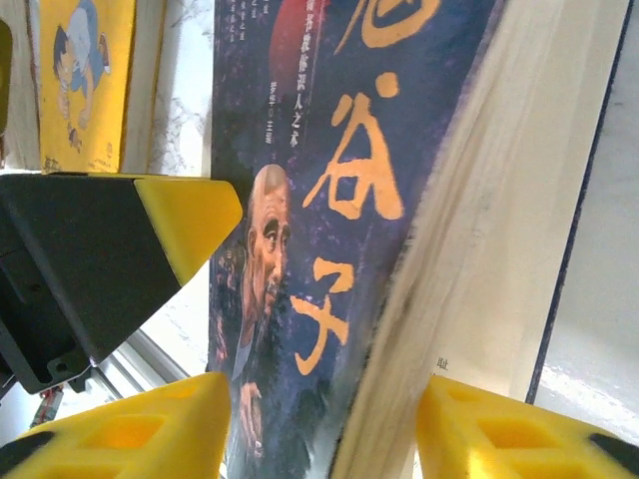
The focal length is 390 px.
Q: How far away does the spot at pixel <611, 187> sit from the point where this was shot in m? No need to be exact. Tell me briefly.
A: 0.10 m or so.
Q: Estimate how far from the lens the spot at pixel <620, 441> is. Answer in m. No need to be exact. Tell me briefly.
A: 0.06 m, roughly.
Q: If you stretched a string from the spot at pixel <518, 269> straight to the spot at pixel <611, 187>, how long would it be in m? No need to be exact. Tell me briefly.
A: Straight line: 0.03 m.
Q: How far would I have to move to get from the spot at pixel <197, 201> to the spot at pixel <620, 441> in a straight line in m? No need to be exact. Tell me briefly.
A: Around 0.12 m, point to point.
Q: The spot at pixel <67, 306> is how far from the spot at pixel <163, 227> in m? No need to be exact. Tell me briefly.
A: About 0.03 m, straight-line.
